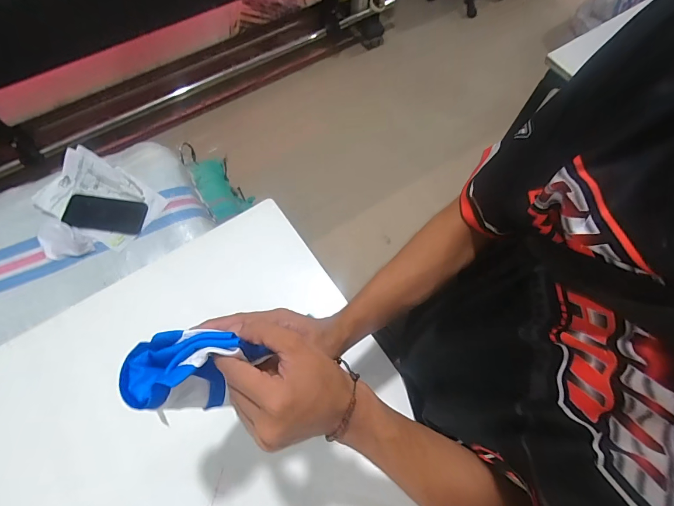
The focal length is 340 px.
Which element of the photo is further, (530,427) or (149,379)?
(149,379)

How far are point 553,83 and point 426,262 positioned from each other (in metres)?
0.931

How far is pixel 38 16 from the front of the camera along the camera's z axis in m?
1.261

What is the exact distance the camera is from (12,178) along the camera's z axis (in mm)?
1549

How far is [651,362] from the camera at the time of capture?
6.91 inches

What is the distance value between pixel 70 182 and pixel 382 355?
0.821 metres

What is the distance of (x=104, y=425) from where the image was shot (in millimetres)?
613

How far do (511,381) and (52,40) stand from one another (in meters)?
1.928

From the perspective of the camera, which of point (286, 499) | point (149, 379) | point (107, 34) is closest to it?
point (149, 379)

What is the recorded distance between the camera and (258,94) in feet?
6.941

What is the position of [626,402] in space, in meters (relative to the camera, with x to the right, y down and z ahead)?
(0.157, 0.081, 0.183)

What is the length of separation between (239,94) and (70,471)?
1.976 metres

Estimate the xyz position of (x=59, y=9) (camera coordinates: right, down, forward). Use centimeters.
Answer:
(-105.3, -92.6, 128.2)

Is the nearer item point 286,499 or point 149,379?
point 149,379

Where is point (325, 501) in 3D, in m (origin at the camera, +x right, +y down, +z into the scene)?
(-0.018, 0.372, 0.505)

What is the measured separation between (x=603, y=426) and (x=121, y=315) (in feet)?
2.349

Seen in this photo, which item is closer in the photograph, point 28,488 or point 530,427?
point 530,427

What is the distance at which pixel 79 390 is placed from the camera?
1.987 ft

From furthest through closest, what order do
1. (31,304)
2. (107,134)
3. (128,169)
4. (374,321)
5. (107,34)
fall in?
(107,134), (107,34), (128,169), (31,304), (374,321)

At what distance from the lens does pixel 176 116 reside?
76.67 inches

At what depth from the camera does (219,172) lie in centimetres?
129.5

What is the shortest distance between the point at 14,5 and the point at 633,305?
1892 millimetres

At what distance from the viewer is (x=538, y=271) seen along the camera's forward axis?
0.270m
